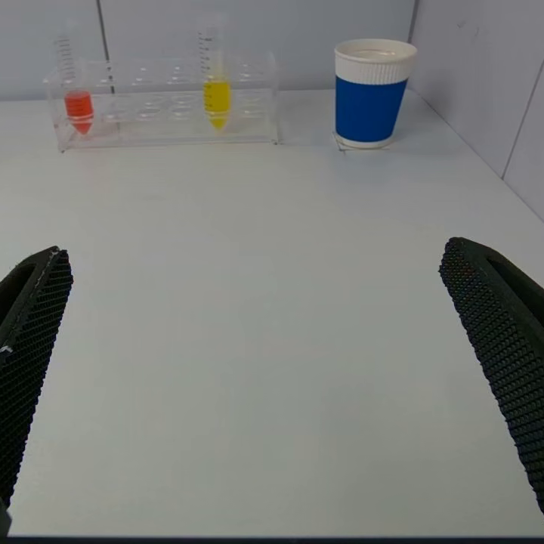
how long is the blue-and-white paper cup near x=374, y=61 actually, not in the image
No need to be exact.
11 cm

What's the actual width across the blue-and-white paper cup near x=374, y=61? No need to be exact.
6 cm

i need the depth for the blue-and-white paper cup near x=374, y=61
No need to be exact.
44 cm

